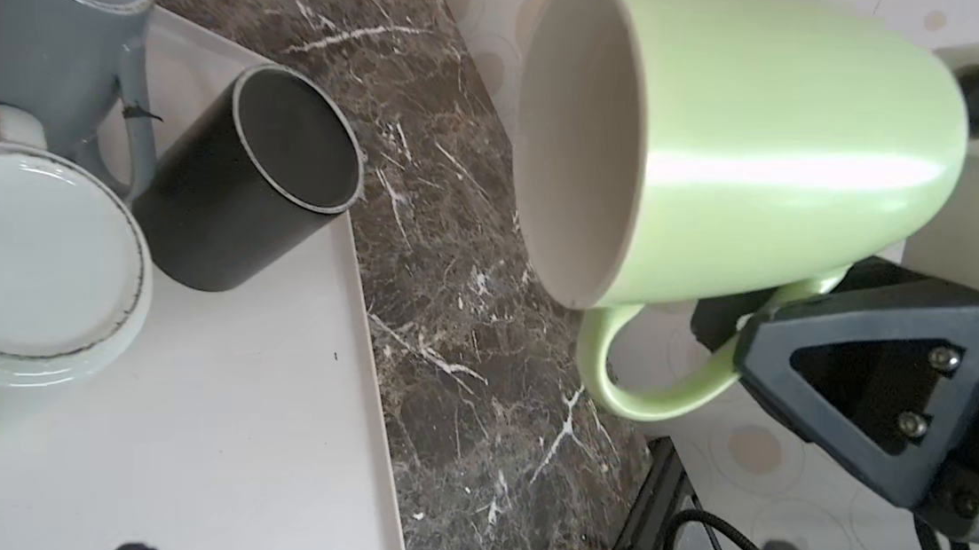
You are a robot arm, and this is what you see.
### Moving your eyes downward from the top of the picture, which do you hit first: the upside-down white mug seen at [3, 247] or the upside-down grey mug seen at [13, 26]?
the upside-down grey mug

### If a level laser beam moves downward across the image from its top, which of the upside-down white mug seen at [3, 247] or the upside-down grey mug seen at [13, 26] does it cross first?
the upside-down grey mug

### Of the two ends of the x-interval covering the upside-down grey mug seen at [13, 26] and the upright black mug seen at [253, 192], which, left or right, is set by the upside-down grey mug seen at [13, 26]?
left

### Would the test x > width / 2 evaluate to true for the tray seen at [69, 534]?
no

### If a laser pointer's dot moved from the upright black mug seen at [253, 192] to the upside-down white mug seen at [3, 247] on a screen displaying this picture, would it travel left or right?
left

